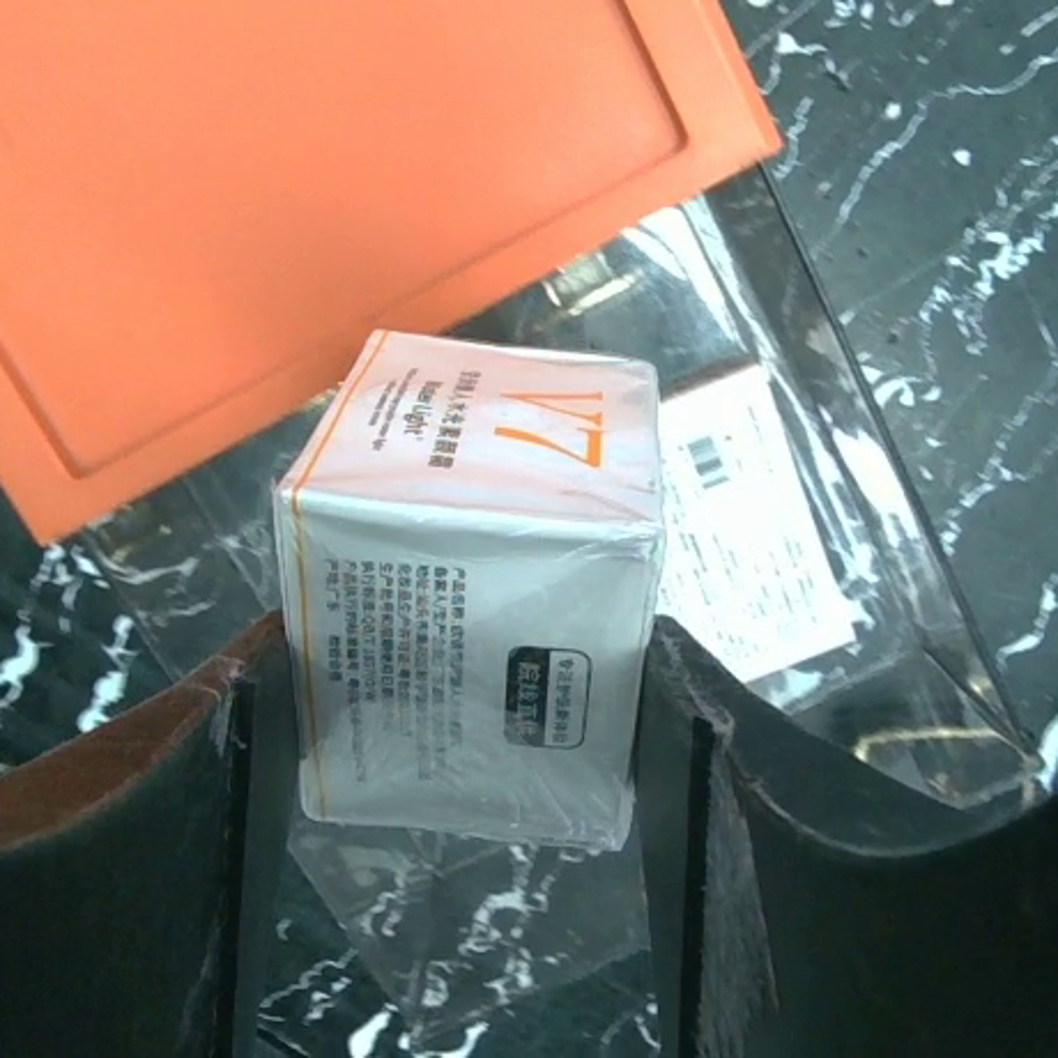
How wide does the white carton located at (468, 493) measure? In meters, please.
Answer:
0.047
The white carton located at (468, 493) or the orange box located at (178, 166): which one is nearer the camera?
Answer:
white carton
